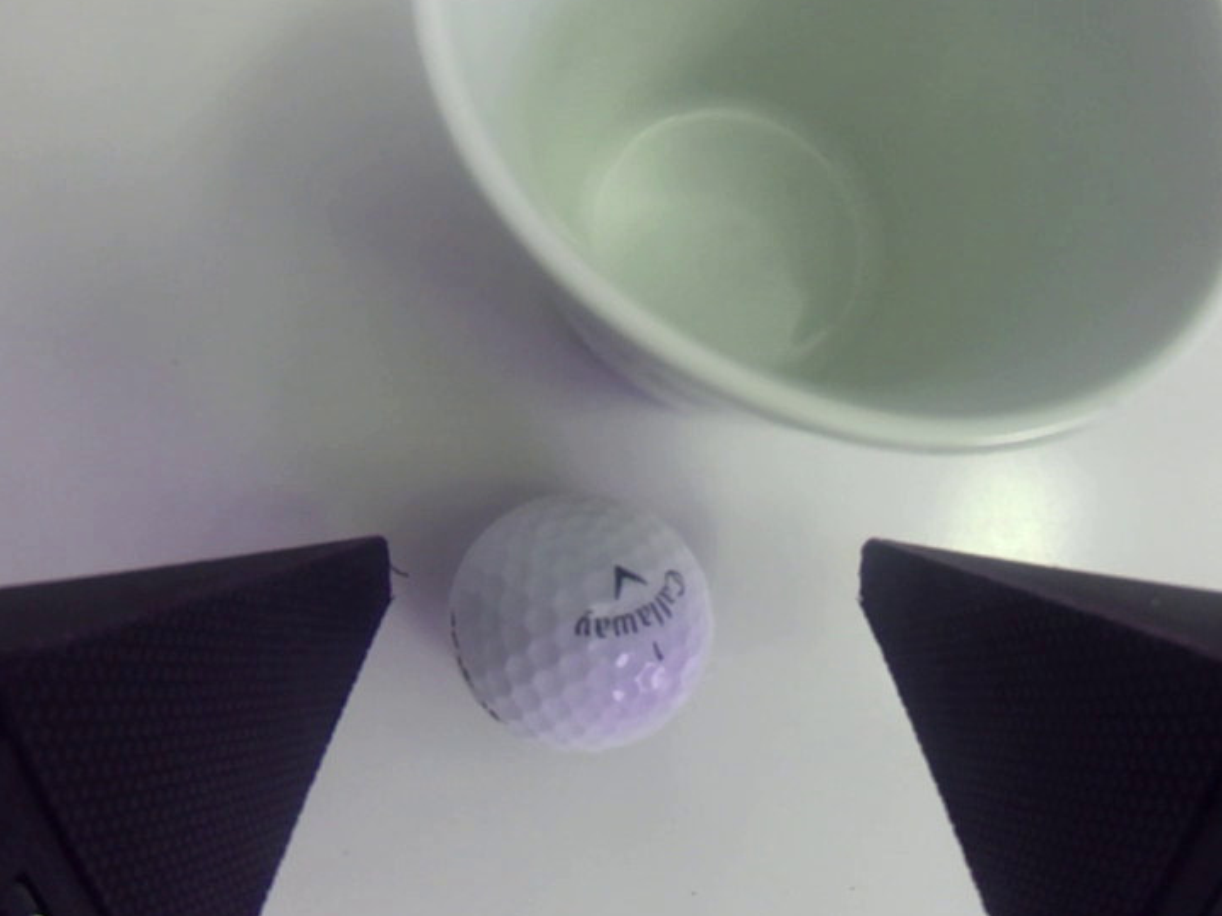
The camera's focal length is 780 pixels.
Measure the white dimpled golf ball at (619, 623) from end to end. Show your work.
Actual size ≈ 3.9 cm
Edge pixels: (452, 623), (711, 623)
Size in the image = 711 − 452 = 259 px
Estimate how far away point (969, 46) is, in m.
0.096
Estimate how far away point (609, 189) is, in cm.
15.2
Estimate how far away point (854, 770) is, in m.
0.143
